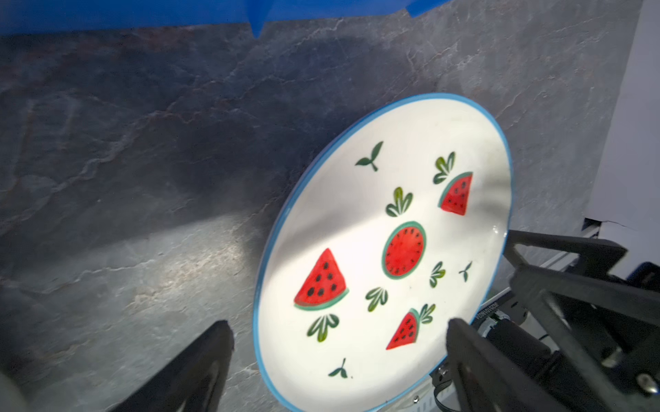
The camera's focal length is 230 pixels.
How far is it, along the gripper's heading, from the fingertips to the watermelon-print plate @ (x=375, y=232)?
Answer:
7.2 cm
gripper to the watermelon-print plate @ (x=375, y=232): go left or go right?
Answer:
right
